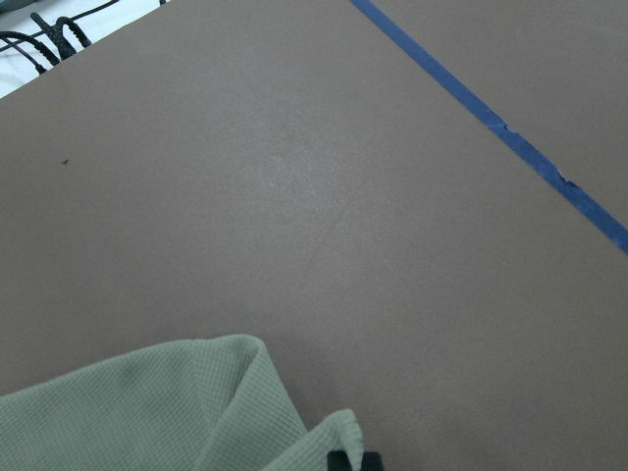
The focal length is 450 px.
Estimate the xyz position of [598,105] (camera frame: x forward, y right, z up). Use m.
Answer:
(0.253, 0.158, 0.072)

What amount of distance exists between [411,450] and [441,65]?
0.705ft

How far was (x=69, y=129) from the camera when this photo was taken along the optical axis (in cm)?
28.9

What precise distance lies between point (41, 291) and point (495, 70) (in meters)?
0.287

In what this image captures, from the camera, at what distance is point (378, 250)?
23.4cm

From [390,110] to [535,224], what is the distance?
103 millimetres

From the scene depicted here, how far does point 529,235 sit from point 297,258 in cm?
11.7

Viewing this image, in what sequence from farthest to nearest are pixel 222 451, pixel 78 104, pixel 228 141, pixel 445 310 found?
pixel 78 104 → pixel 228 141 → pixel 445 310 → pixel 222 451

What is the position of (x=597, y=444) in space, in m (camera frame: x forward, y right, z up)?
(0.189, 0.118, -0.088)

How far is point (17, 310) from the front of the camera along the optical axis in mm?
242

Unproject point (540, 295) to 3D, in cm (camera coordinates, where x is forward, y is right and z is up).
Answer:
(21.5, 10.7, -2.9)

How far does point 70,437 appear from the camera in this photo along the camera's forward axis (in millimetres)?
211

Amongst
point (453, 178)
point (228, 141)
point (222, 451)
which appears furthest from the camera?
point (228, 141)

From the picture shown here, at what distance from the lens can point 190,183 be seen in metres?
0.262

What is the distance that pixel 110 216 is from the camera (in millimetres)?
260

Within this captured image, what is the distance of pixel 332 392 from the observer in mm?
208

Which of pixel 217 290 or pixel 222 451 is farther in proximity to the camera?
pixel 217 290

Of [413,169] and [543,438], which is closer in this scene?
[543,438]

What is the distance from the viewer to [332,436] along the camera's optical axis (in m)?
0.159

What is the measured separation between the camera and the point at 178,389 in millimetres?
211

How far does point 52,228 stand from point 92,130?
2.68 inches

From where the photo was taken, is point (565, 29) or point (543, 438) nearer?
point (543, 438)

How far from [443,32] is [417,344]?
19.6cm
